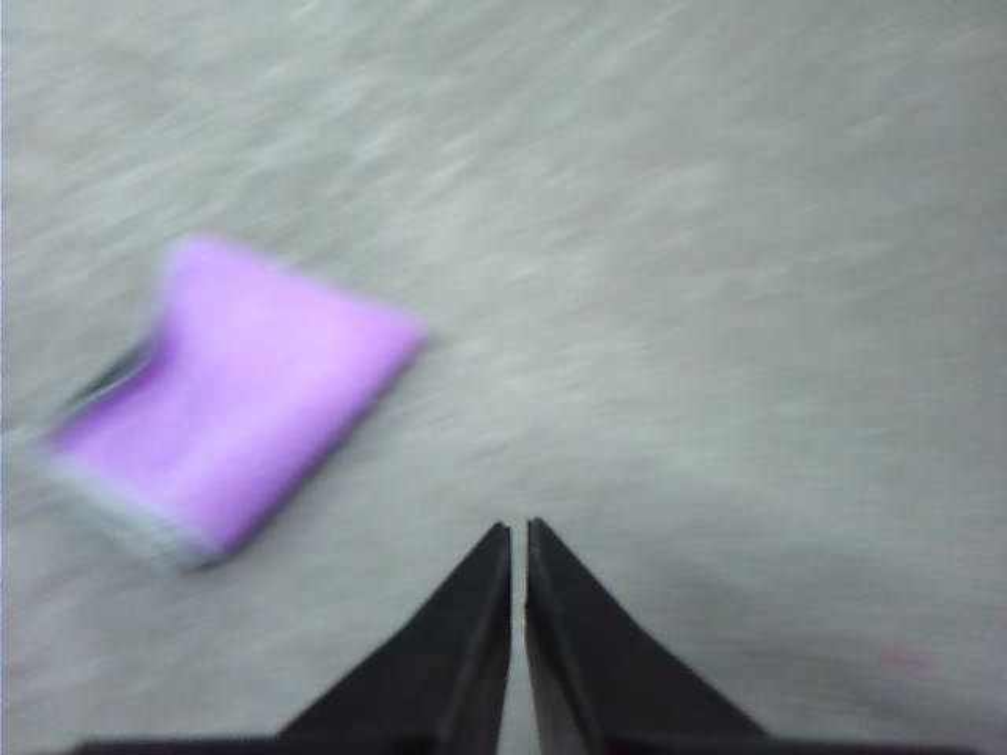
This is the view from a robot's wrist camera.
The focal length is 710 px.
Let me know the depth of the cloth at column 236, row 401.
0.306 metres
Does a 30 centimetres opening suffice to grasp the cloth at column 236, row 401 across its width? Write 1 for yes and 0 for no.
1
